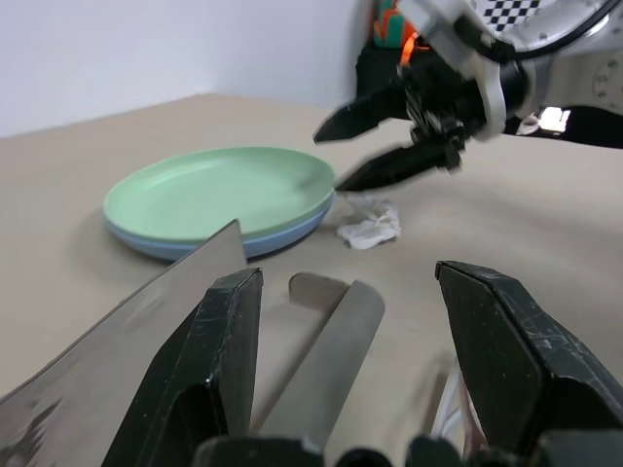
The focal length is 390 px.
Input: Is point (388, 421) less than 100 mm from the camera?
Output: No.
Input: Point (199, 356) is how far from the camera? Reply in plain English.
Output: Measured from the camera, point (199, 356) is 65 mm away.
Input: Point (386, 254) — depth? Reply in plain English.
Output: The range from the camera to point (386, 254) is 292 mm.
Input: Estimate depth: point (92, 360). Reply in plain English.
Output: The z-distance from the camera to point (92, 360) is 132 mm.
